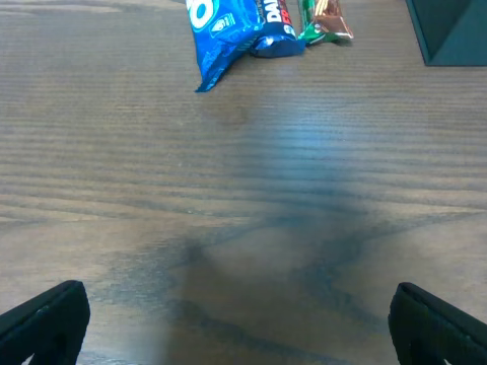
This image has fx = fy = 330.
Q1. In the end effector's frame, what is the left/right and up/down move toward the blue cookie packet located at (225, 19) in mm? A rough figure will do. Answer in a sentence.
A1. Move the gripper 6 mm left and 74 mm up.

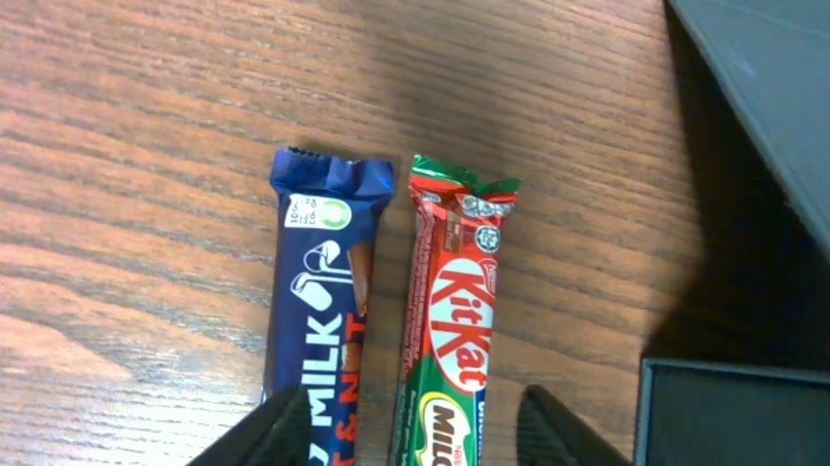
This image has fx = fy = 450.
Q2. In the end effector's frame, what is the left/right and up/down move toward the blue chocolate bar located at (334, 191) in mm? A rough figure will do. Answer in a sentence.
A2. Move the gripper 24 mm left and 25 mm up.

